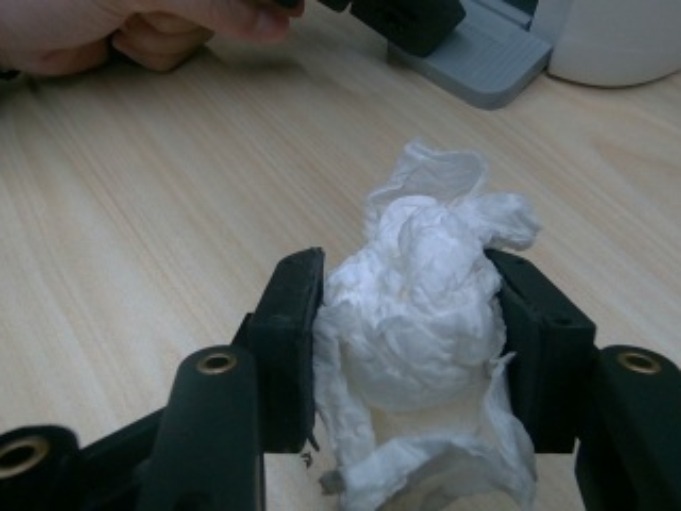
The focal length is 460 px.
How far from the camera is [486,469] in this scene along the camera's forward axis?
0.254ft

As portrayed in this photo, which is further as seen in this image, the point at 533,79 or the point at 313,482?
the point at 533,79

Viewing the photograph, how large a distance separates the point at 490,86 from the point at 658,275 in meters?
0.096

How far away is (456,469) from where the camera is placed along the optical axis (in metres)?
0.079

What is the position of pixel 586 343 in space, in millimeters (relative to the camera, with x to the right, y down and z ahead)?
(38, 14, 69)

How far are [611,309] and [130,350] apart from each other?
0.535ft

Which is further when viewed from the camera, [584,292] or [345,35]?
[345,35]

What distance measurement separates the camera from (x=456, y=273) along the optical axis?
83 millimetres

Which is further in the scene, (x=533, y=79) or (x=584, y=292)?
(x=533, y=79)

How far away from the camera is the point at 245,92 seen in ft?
0.693

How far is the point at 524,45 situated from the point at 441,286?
154 millimetres

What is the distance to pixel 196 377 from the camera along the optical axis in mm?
66

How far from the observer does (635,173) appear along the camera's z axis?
6.88 inches

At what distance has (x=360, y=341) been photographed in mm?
82

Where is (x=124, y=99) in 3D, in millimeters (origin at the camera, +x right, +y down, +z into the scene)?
(-98, -72, 215)

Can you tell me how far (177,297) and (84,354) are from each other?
0.035 meters

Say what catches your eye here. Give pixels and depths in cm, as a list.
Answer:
- crumpled white tissue [418,320]: 7.9 cm

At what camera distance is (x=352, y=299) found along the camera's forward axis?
84 millimetres
